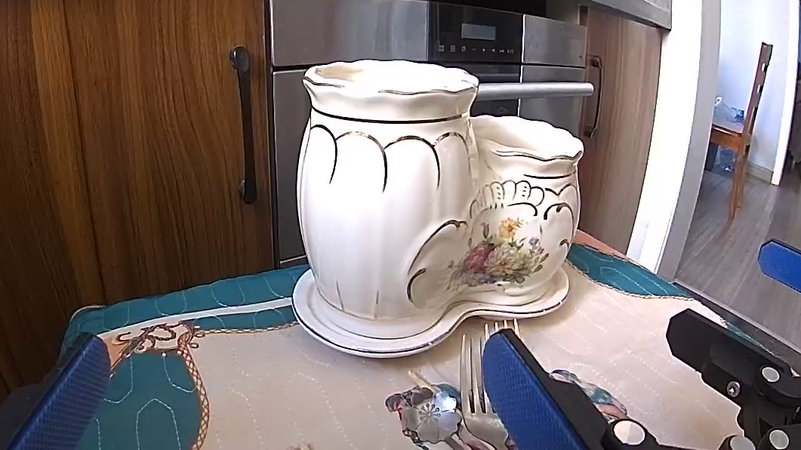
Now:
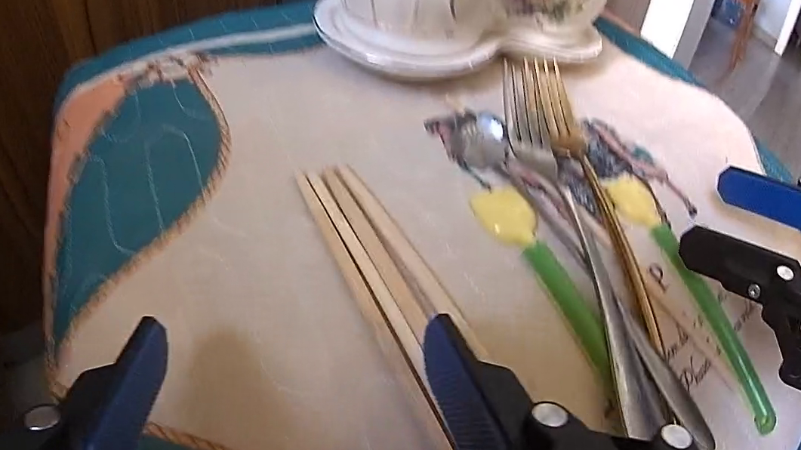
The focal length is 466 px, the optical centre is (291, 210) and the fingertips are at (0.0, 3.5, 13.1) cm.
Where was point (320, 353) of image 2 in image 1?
out of view
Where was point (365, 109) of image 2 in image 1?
[331, 387]
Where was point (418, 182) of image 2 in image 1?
out of view
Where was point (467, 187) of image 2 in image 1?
out of view
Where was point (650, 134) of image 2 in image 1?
[612, 371]
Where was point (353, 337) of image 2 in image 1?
out of view
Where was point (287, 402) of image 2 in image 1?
out of view
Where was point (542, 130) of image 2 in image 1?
[494, 401]
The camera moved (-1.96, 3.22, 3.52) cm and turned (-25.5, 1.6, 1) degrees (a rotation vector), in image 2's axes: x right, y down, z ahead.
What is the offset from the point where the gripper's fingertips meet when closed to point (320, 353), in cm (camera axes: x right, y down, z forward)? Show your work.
In image 1: out of view, so can't triangulate
Estimated depth: about 13.6 cm
Right of the camera = (x - centre x) * depth / focal length = (320 - 291) * 13.6 / 466 = 0.8 cm
Down from the camera = (y - centre y) * depth / focal length = (353 - 210) * 13.6 / 466 = 4.2 cm
Offset = (right, down, depth) - fingertips = (0.8, 4.2, 13.6) - (0.0, 3.5, 13.1) = (0.8, 0.7, 0.5) cm
Between the fingers? yes
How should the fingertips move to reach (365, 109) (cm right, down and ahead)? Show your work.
In image 1: (331, 387)
Lens distortion: too large to triangulate
Estimated depth: about 21.5 cm
Right of the camera: about 3.5 cm
Down from the camera: about -4.8 cm
Offset = (right, down, depth) - fingertips = (3.5, -4.8, 21.5) - (0.0, 3.5, 13.1) = (3.5, -8.3, 8.4) cm
Between the fingers? no
